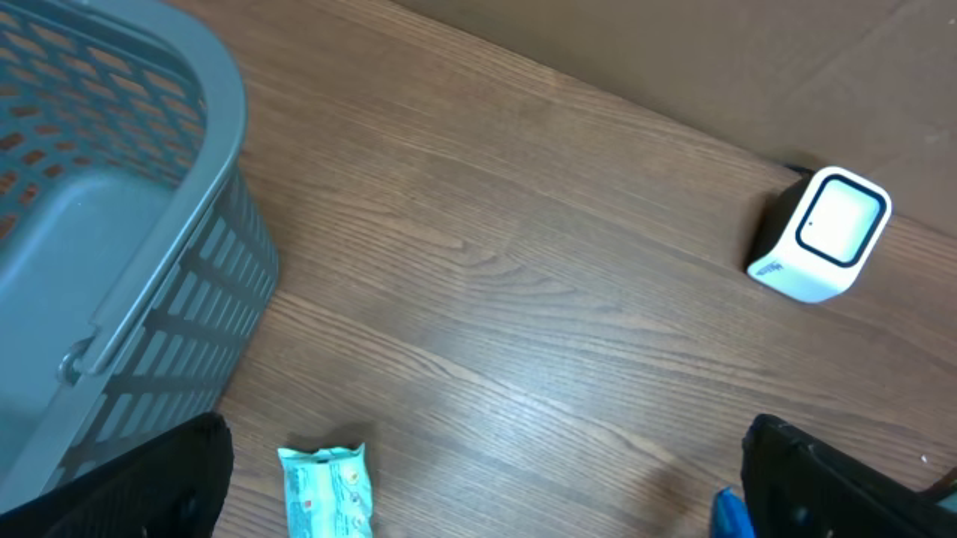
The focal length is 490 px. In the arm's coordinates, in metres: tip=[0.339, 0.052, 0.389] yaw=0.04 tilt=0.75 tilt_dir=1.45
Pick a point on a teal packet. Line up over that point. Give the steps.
Teal packet: pixel (326, 477)
Spot straight below the gripper: (420, 417)
Offset right in the image ≈ -0.079 m
Offset up in the image ≈ -0.050 m
Image right, in the arm's axes = (cos(yaw), sin(yaw)) = (cos(0.04), sin(0.04)) = (0.999, 0.040)
Image up, in the arm's axes = (-sin(yaw), cos(yaw)) = (-0.040, 0.999)
Move = offset right × image right + offset up × image up = -0.079 × (0.999, 0.040) + (-0.050) × (-0.040, 0.999) = (-0.077, -0.053) m
New position = tip + move = (0.339, 0.052) + (-0.077, -0.053) = (0.262, -0.001) m
Length of the move = √((-0.077)² + (-0.053)²) = 0.093 m
Already lined up (within 0.02 m)? 0.093 ≥ 0.02, so no
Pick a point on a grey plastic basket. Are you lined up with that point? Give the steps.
Grey plastic basket: pixel (141, 263)
Spot straight below the gripper: (420, 417)
Offset right in the image ≈ -0.135 m
Offset up in the image ≈ 0.068 m
Image right, in the arm's axes = (cos(yaw), sin(yaw)) = (cos(0.04), sin(0.04)) = (0.999, 0.040)
Image up, in the arm's axes = (-sin(yaw), cos(yaw)) = (-0.040, 0.999)
Move = offset right × image right + offset up × image up = -0.135 × (0.999, 0.040) + 0.068 × (-0.040, 0.999) = (-0.138, 0.063) m
New position = tip + move = (0.339, 0.052) + (-0.138, 0.063) = (0.201, 0.115) m
Length of the move = √((-0.138)² + 0.063²) = 0.152 m
Lined up (within 0.02 m)? 0.152 ≥ 0.02, so no
